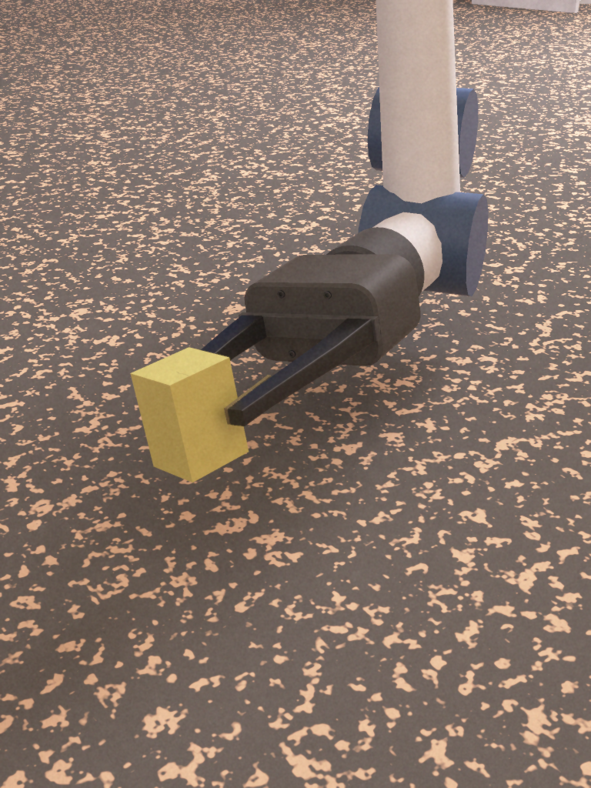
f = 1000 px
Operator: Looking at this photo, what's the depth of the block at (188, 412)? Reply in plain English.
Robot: Looks like 510 mm.
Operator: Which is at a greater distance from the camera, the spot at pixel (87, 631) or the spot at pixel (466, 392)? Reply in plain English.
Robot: The spot at pixel (466, 392) lies farther out.
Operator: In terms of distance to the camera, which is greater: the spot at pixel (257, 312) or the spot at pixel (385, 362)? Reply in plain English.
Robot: It's the spot at pixel (385, 362).
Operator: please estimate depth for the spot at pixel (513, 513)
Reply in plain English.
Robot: I'd say 589 mm.
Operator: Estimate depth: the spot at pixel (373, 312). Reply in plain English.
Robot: Around 605 mm.
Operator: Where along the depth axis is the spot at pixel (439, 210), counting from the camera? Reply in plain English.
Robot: Roughly 733 mm.
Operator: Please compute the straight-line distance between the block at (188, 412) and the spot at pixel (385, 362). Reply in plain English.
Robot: It comes to 287 mm.
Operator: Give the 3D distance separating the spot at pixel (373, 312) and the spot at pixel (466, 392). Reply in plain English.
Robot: It's about 147 mm.
